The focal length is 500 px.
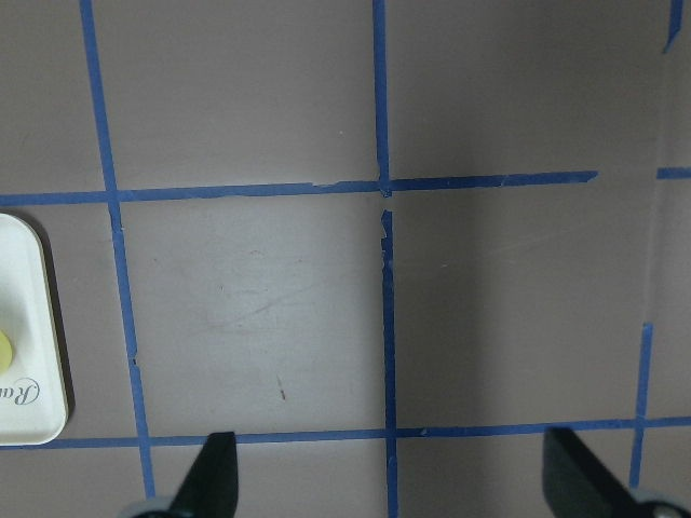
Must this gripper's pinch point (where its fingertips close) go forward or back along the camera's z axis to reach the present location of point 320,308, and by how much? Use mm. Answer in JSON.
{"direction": "forward", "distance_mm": 302}

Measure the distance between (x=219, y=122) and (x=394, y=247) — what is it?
0.187m

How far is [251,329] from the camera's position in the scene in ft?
1.533

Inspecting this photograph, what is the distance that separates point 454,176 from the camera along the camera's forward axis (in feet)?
1.437

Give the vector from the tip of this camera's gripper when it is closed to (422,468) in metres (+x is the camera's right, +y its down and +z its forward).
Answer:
(0.061, 0.149, 0.338)

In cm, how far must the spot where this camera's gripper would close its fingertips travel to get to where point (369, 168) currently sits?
30.9

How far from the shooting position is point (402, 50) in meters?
0.416

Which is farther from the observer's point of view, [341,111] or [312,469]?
[312,469]

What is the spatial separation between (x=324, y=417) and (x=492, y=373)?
16.7 centimetres

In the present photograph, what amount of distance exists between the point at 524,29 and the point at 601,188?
5.97 inches

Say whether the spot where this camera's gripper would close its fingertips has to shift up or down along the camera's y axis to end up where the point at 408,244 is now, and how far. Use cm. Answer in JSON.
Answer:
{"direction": "up", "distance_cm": 7.2}

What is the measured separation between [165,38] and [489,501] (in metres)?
0.527

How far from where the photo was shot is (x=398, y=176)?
17.24 inches

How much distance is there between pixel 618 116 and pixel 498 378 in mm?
257

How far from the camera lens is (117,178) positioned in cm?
43.7

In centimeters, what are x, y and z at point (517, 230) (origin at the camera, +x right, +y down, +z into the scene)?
(15.1, -2.7, 44.8)

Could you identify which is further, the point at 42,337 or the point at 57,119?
the point at 42,337

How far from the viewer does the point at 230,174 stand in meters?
0.437

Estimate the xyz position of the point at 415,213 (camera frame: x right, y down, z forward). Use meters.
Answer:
(0.059, -0.043, 0.444)

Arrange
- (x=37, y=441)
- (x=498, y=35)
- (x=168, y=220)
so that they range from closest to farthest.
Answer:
(x=498, y=35) < (x=168, y=220) < (x=37, y=441)

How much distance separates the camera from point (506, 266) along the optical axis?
0.455m

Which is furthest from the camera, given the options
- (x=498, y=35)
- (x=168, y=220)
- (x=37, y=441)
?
(x=37, y=441)

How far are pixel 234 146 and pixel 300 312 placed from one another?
159 millimetres

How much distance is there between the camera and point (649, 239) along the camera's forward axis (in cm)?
45.0

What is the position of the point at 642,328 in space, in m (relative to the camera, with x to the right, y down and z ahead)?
(0.275, 0.063, 0.468)

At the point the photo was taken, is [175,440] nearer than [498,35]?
No

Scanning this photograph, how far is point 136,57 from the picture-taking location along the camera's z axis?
0.416 meters
